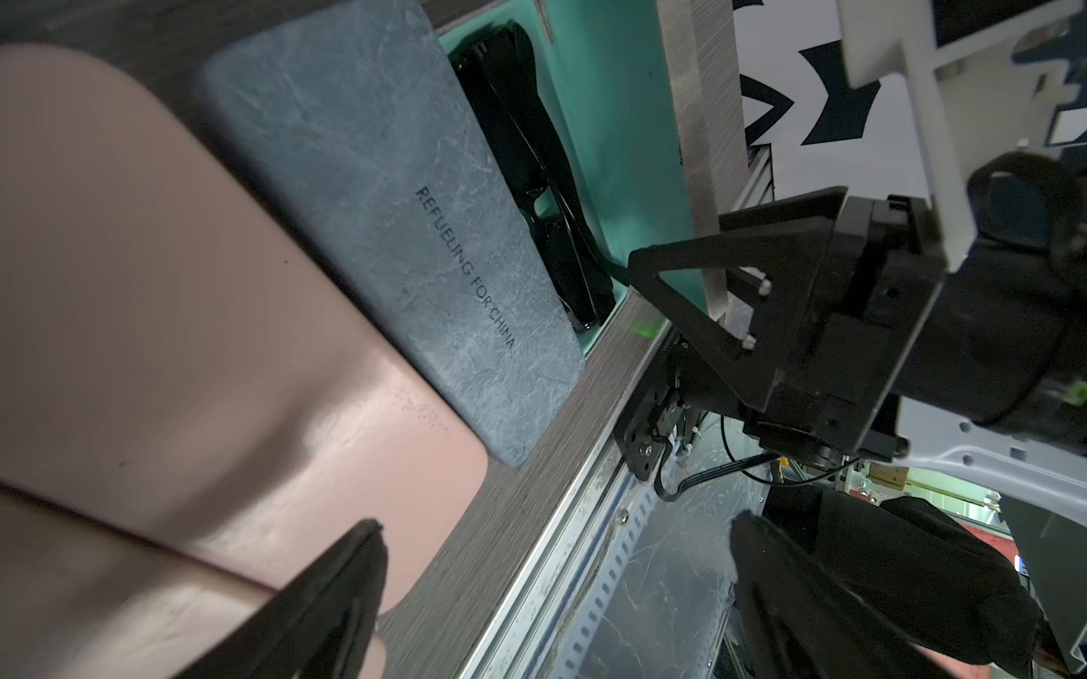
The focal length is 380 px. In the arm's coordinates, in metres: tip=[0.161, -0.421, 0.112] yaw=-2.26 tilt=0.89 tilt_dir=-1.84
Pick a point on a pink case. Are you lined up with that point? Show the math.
Pink case: pixel (217, 413)
Where the gripper would land if lowered vertically: (422, 459)
Gap right in the image ≈ -0.053 m
Gap up in the image ≈ 0.031 m
Image right, in the arm's axes = (cos(yaw), sin(yaw)) = (cos(-2.26), sin(-2.26)) = (-0.636, -0.772)
Image up, in the arm's axes = (-sin(yaw), cos(yaw)) = (0.772, -0.636)
Move = gap right × image right + gap up × image up = -0.053 × (-0.636, -0.772) + 0.031 × (0.772, -0.636) = (0.058, 0.021) m
New position = tip + move = (0.161, -0.421) + (0.058, 0.021) = (0.219, -0.400) m
Length of the move = √(0.058² + 0.021²) = 0.062 m
Lined up (within 0.02 m)? 0.062 ≥ 0.02, so no
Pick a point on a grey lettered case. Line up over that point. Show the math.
Grey lettered case: pixel (334, 102)
Where the gripper would land if lowered vertically: (422, 459)
Gap right in the image ≈ -0.023 m
Gap up in the image ≈ 0.104 m
Image right, in the arm's axes = (cos(yaw), sin(yaw)) = (cos(-2.26), sin(-2.26)) = (-0.636, -0.772)
Image up, in the arm's axes = (-sin(yaw), cos(yaw)) = (0.772, -0.636)
Move = gap right × image right + gap up × image up = -0.023 × (-0.636, -0.772) + 0.104 × (0.772, -0.636) = (0.095, -0.048) m
New position = tip + move = (0.161, -0.421) + (0.095, -0.048) = (0.256, -0.469) m
Length of the move = √(0.095² + (-0.048)²) = 0.106 m
Already lined up (within 0.02 m)? 0.106 ≥ 0.02, so no
